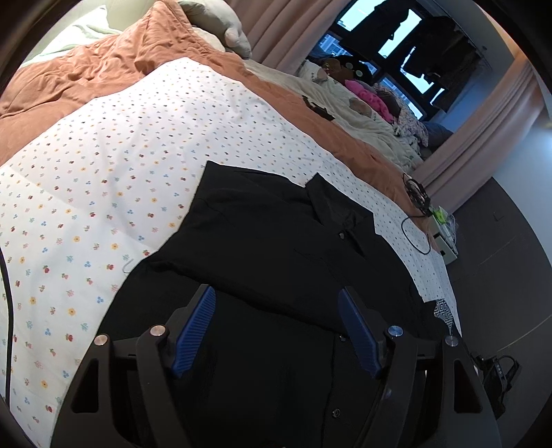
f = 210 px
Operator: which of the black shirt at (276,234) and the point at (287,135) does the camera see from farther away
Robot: Between the black shirt at (276,234) and the point at (287,135), the object deeper in the scene is the point at (287,135).
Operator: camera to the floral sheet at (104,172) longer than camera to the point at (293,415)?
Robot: yes
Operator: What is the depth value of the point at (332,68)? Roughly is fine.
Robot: The distance from the camera to the point at (332,68) is 121cm.
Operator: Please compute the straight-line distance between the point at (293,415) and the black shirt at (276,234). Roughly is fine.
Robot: A straight line from the point at (293,415) to the black shirt at (276,234) would be 22cm long.
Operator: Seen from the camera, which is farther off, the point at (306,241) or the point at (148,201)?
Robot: Of the point at (306,241) and the point at (148,201), the one farther from the camera is the point at (306,241).
